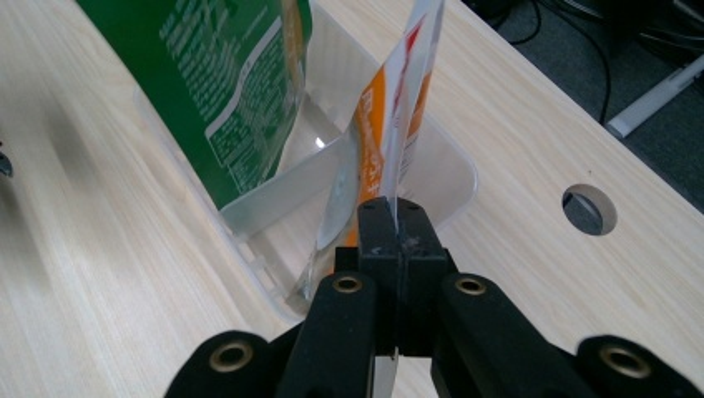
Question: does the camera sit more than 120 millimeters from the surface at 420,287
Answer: no

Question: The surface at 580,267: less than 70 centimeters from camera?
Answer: yes

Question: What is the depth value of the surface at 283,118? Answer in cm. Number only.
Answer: 25.9

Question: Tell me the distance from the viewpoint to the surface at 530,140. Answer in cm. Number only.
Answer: 34.2

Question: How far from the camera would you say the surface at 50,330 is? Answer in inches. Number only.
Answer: 9.7

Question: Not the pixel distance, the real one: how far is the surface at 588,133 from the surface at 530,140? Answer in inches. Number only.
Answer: 2.5

